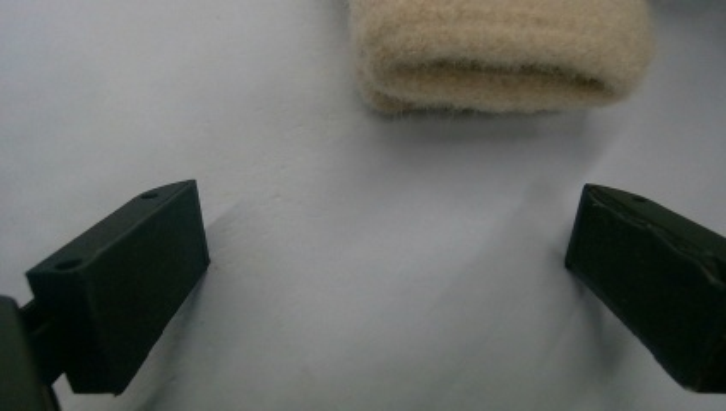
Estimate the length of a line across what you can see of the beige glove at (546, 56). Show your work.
Physical span ≈ 7.1 cm
Edge pixels: (357, 56), (651, 56)
Apparent span = 651 - 357 = 294 px
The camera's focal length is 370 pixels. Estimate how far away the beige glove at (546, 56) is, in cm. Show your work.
Depth = focal length · physical span / apparent span = 370 · 7.1 / 294 = 8.9 cm
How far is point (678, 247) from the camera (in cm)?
5.9
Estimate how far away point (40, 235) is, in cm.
9.8
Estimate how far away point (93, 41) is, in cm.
12.6
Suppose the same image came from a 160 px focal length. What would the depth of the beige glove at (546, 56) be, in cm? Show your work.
Depth = focal length · physical span / apparent span = 160 · 7.1 / 294 = 3.9 cm
